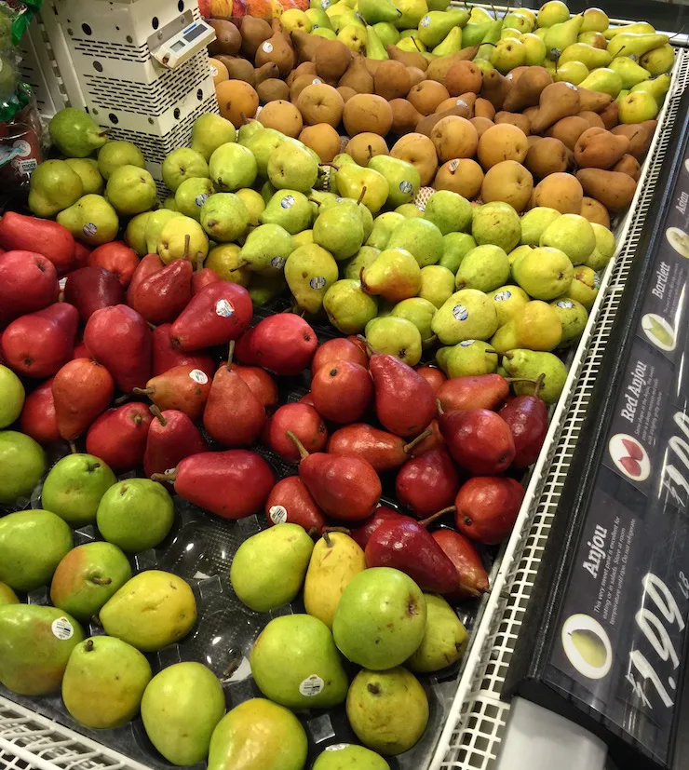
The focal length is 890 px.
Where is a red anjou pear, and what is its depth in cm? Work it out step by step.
Location: (222, 481)
Edge pixels: (151, 477), (273, 485)
Span in the image = √((273 - 151)² + (485 - 477)²) = 122 px
Actual span ≈ 11.6 cm
Depth = focal length · actual span / span in the image = 890 · 11.6 / 122 = 84.6 cm
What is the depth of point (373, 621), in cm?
68.0
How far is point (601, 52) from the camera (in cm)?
138.7
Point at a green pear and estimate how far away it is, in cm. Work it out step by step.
Location: (182, 711)
Edge pixels: (177, 764), (189, 662)
Span in the image = √((189 - 177)² + (764 - 662)²) = 103 px
Actual span ≈ 8.2 cm
Depth = focal length · actual span / span in the image = 890 · 8.2 / 103 = 70.9 cm
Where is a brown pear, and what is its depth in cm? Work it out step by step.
Location: (608, 187)
Edge pixels: (576, 173), (631, 198)
Span in the image = √((631 - 576)² + (198 - 173)²) = 60 px
Actual span ≈ 7.9 cm
Depth = focal length · actual span / span in the image = 890 · 7.9 / 60 = 117.2 cm
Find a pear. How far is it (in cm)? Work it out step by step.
Location: (104, 682)
Edge pixels: (90, 726), (118, 639)
Span in the image = √((118 - 90)² + (726 - 639)²) = 91 px
Actual span ≈ 7.4 cm
Depth = focal length · actual span / span in the image = 890 · 7.4 / 91 = 72.4 cm
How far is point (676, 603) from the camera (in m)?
0.714
